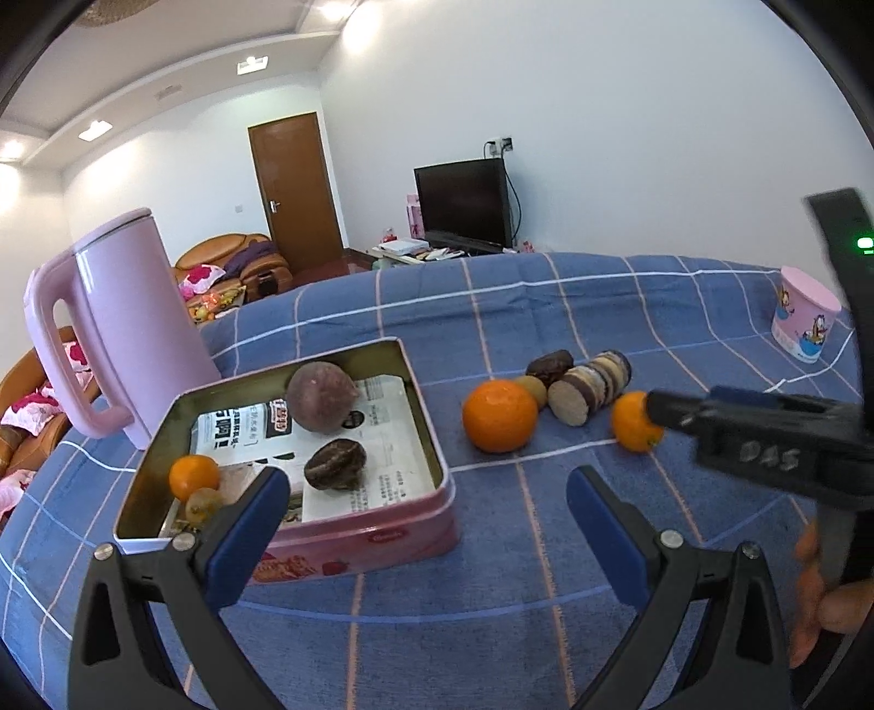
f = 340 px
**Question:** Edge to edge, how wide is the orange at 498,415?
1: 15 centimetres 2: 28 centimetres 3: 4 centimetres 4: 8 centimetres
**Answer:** 3: 4 centimetres

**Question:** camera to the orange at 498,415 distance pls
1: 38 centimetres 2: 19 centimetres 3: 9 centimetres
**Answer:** 2: 19 centimetres

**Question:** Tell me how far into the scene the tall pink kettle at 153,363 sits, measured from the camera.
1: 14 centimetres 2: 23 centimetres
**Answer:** 2: 23 centimetres

